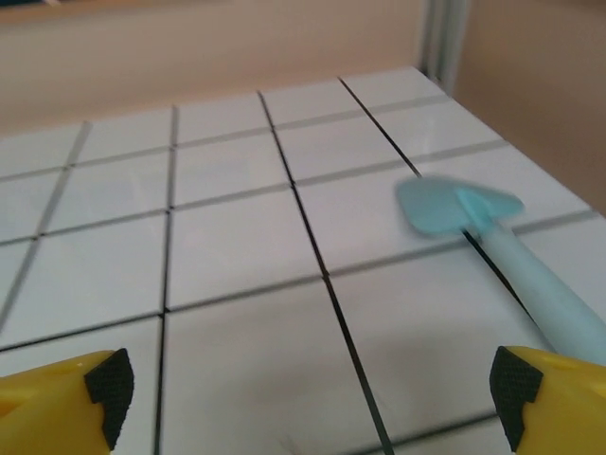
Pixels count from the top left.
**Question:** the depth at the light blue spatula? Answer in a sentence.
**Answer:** Judging by eye, the light blue spatula is 24.9 cm from the camera.

